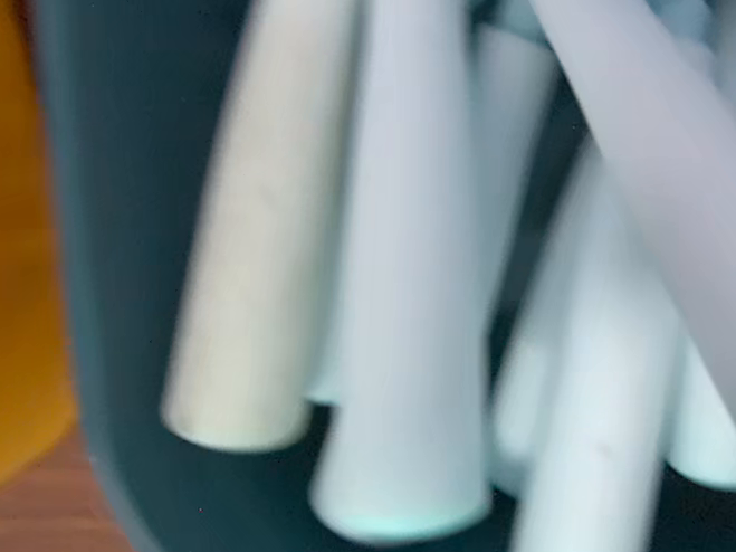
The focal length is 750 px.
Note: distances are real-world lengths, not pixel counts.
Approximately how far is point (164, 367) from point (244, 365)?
0.019m

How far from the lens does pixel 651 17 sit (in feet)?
0.394

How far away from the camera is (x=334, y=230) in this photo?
0.156 meters

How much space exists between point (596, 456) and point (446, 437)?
0.101ft

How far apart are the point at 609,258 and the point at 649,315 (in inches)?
0.52

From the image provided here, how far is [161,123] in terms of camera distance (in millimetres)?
162

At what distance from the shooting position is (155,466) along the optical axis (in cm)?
16.6

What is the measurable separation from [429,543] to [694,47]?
112 millimetres

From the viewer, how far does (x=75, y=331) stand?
0.153 meters

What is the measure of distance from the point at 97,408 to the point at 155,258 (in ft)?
0.090

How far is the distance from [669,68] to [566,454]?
74mm

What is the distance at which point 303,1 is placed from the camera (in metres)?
0.148

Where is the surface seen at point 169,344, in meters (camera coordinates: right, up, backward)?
(-0.037, -0.012, -0.169)

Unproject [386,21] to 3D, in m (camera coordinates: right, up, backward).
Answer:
(0.004, 0.045, -0.141)

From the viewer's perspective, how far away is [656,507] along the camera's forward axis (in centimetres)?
16.9

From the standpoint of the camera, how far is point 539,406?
0.513 ft

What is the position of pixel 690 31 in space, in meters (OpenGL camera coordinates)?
(0.061, 0.043, -0.129)

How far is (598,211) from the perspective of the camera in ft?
0.477
